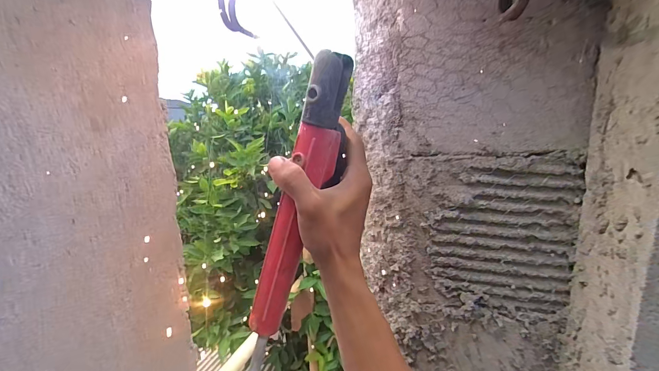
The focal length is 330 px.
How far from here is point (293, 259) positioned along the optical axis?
0.312 m

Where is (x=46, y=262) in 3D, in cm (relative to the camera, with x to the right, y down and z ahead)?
(-23.9, 6.5, 27.2)

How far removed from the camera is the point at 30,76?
25.3cm

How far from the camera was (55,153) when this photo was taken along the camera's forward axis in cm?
27.4

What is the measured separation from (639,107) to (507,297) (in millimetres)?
252

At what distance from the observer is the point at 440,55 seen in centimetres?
38.4

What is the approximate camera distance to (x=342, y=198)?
291 mm

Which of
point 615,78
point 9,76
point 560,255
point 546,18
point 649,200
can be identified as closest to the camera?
point 9,76

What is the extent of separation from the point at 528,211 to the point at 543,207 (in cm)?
1.7

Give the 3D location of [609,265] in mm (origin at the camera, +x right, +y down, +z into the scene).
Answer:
(276, 79, 326)

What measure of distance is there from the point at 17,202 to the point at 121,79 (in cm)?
15.4

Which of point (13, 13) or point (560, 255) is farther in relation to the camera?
point (560, 255)

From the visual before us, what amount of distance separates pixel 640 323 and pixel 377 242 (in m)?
0.272

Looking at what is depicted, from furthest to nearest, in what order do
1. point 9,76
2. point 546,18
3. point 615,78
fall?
point 546,18 > point 615,78 > point 9,76

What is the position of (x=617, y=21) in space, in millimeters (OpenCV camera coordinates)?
(276, -157, 315)

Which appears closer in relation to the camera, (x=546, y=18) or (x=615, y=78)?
(x=615, y=78)

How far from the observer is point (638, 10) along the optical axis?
0.291m

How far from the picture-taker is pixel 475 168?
1.301 feet

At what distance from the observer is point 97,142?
313 millimetres

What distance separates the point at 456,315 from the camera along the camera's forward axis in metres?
0.436

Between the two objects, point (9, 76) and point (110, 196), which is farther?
point (110, 196)

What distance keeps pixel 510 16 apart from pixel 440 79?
3.65 inches

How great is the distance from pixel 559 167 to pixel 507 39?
0.157m
